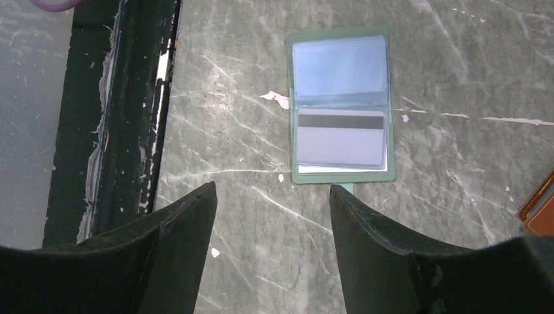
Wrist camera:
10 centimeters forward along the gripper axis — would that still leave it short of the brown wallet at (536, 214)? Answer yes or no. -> No.
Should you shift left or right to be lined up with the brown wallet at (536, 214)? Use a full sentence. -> To center on the brown wallet at (536, 214), the arm must translate right.
